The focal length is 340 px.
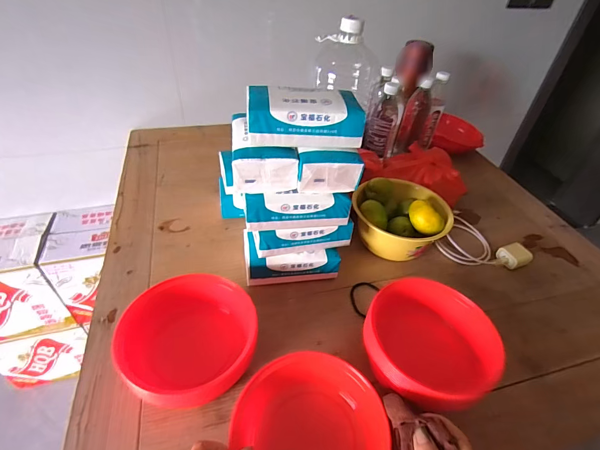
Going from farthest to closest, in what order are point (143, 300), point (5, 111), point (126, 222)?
1. point (5, 111)
2. point (126, 222)
3. point (143, 300)

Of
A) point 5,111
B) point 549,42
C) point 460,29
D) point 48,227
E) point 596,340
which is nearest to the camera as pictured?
point 596,340

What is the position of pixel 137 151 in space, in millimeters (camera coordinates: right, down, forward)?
(-429, -192, 893)

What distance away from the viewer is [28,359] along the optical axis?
1159 millimetres

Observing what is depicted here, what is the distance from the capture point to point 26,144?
98.1 centimetres

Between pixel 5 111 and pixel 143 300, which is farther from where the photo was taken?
pixel 5 111

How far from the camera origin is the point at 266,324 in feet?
1.750

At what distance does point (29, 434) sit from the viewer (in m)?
1.139

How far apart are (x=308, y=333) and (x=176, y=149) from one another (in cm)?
63.9

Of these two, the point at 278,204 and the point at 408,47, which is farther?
the point at 408,47

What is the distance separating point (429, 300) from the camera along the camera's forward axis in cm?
49.0

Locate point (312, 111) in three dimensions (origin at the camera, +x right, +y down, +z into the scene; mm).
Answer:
(17, -149, 445)

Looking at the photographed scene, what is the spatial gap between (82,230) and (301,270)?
81.4 centimetres

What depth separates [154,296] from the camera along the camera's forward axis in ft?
1.497

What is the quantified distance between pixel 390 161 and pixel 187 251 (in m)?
0.515

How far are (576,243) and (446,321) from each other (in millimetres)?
468

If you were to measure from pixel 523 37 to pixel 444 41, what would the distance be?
34.3 centimetres

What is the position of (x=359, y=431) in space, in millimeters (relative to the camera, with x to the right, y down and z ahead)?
(71, 247, 405)

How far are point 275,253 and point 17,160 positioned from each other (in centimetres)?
93.3

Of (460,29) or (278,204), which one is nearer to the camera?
(278,204)

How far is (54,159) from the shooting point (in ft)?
3.351

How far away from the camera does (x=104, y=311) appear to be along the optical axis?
0.527 m

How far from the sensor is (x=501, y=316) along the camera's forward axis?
22.63 inches
